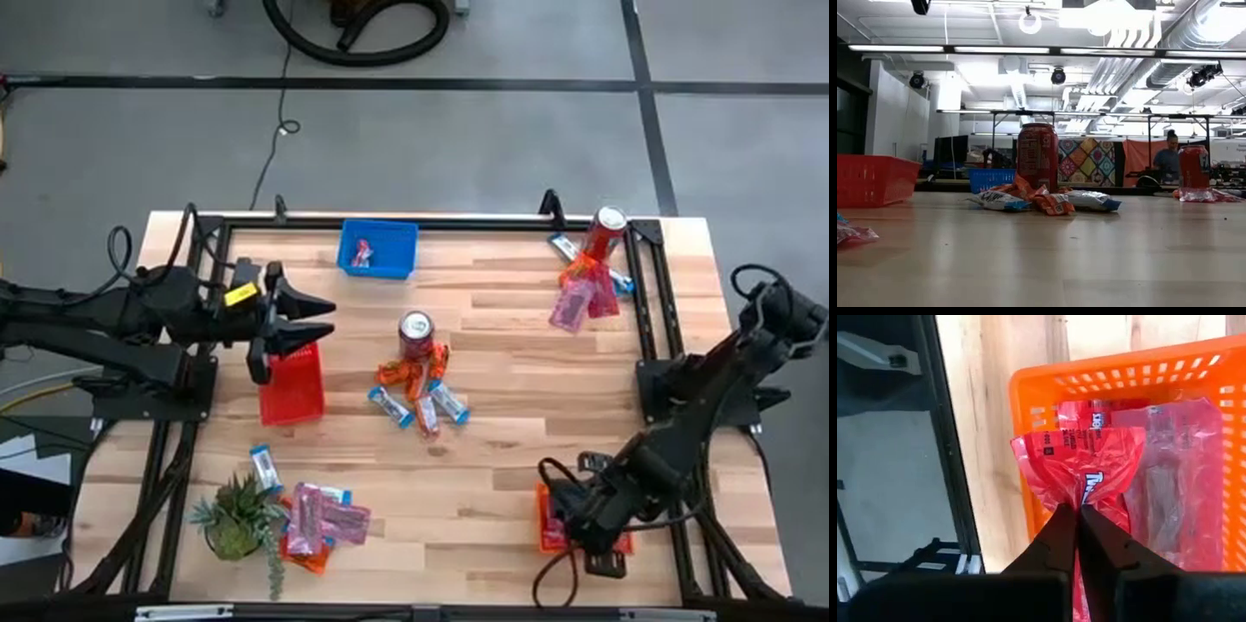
How much distance separates the camera from the spot at (1146, 397)? Tell me briefly. Approximately 166 mm.
How much distance separates the camera from the red candy packet at (1081, 469)? Tell me briefly. Approximately 103 mm.
How much distance separates the camera from the spot at (987, 530)? Tell me briefly. Approximately 231 mm.
How much distance separates the camera from the spot at (862, 477)? Tell me briefly. Approximately 1383 mm.
How much distance separates the camera from the spot at (1042, 448)? Tell me briefly. Approximately 105 mm.
